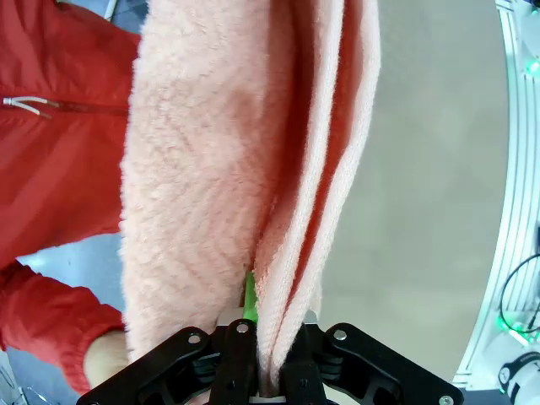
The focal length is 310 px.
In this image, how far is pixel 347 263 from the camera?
51.4cm

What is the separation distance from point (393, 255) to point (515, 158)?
42.7cm

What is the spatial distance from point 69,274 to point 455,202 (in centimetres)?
218.7

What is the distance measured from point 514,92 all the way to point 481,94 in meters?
0.242

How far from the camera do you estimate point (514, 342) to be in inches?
20.27

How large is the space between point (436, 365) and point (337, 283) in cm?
28.6

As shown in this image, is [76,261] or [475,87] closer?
[475,87]

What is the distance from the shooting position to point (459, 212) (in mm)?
465

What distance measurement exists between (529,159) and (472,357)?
0.520 m

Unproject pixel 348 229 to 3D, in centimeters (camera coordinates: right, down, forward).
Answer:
(13.5, 3.7, 50.8)

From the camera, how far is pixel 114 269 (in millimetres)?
1662

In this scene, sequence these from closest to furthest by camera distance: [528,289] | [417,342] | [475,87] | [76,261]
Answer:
[475,87], [417,342], [528,289], [76,261]

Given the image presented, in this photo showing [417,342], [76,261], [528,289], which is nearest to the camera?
[417,342]

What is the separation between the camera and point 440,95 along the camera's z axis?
0.453 metres

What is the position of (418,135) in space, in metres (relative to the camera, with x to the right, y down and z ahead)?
(0.253, -0.122, 0.470)

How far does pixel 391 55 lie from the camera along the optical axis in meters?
0.465

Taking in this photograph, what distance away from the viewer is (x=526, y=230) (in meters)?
0.558

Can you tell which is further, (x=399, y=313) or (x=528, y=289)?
(x=528, y=289)

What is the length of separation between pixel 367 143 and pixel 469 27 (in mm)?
330

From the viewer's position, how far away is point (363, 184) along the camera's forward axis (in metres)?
0.497

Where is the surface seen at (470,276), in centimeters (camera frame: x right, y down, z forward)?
(36.8, 12.7, 46.8)

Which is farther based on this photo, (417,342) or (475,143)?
(417,342)

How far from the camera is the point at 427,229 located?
480 mm
